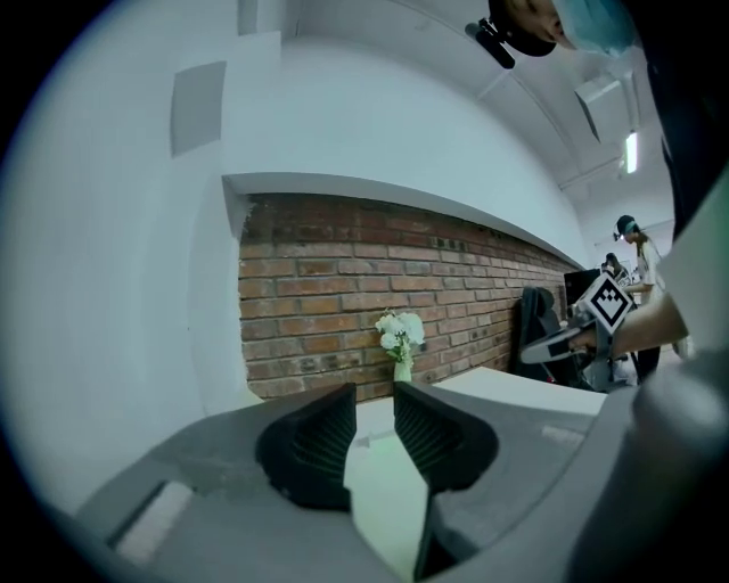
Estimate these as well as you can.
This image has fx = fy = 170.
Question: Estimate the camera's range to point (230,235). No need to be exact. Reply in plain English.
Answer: Point (230,235) is at a depth of 395 millimetres.

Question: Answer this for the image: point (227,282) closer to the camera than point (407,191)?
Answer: Yes

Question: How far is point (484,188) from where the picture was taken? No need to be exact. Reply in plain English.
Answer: Looking through the camera, point (484,188) is about 615 millimetres away.

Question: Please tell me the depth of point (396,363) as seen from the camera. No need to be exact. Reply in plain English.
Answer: Seen from the camera, point (396,363) lies at a depth of 528 millimetres.

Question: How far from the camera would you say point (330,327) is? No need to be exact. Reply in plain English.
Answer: Along the camera's viewing axis, point (330,327) is 507 millimetres out.

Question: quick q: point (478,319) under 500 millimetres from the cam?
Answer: No

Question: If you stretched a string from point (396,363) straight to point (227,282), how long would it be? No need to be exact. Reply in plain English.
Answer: Between point (396,363) and point (227,282), the distance is 549 millimetres.

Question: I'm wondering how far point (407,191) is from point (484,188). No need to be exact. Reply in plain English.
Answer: A string stretched from point (484,188) to point (407,191) would measure 448 millimetres.

